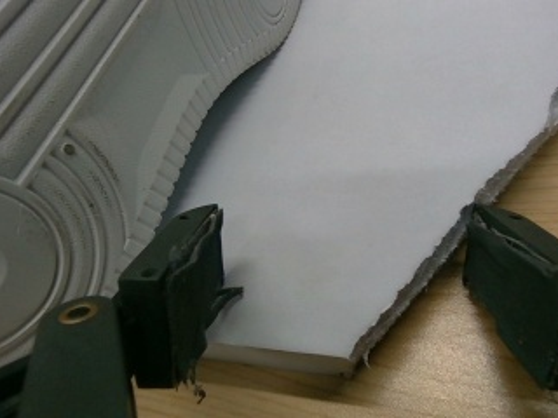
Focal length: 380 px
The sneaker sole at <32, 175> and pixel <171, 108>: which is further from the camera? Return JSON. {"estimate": "pixel <171, 108>"}
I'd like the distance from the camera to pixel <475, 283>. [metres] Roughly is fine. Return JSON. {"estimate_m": 0.09}
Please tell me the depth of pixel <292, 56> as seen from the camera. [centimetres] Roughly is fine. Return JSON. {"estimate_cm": 17}
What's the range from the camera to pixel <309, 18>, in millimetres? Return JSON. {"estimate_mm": 192}
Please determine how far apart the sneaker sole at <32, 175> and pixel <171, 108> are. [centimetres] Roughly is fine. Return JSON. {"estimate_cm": 5}
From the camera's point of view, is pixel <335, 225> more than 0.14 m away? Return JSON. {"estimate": false}
